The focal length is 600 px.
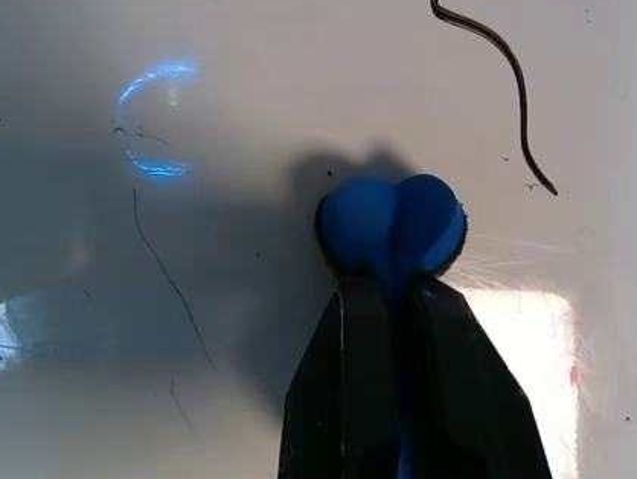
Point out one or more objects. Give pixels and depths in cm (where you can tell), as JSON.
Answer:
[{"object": "black squiggle", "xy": [489, 38]}, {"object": "blue eraser", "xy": [392, 225], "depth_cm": 12.4}]

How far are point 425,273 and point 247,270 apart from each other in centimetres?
5.6

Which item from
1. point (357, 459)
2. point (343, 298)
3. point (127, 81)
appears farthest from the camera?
point (127, 81)

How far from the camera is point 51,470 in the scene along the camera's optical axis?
163mm

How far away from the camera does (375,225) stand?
0.124m

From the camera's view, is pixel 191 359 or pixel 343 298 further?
pixel 191 359

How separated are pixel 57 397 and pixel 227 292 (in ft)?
0.173

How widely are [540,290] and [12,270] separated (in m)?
0.141

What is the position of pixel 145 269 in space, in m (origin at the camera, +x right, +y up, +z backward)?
(-0.044, -0.008, -0.156)

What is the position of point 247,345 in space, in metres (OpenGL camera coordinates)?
(-0.019, -0.029, -0.164)

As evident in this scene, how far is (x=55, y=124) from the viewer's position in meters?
0.146

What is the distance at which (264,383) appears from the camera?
16.6 centimetres

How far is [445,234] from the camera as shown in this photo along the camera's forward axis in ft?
0.393

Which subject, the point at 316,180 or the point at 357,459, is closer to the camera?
the point at 357,459

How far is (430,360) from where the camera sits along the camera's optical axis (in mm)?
92

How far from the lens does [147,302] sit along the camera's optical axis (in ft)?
0.517

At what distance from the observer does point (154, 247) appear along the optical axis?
0.155m
